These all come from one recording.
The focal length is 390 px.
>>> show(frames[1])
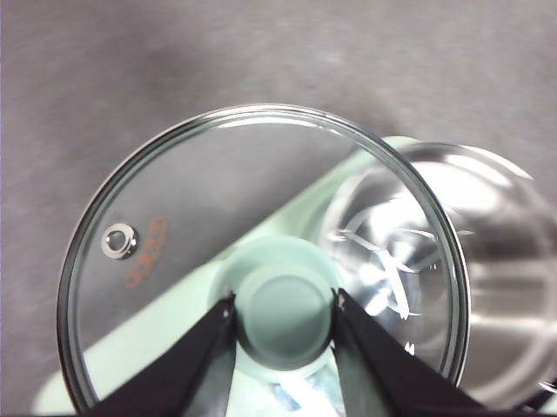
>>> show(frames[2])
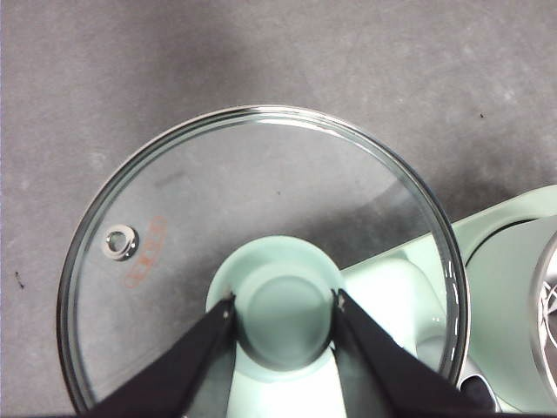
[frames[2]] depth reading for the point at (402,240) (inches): 15
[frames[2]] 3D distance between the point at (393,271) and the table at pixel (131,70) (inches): 12
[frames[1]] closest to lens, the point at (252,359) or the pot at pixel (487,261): point at (252,359)
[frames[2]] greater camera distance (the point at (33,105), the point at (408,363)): point at (33,105)
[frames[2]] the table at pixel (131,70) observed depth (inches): 15
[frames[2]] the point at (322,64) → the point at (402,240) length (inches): 8
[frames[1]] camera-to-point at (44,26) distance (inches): 15
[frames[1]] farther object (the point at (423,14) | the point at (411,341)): point at (423,14)
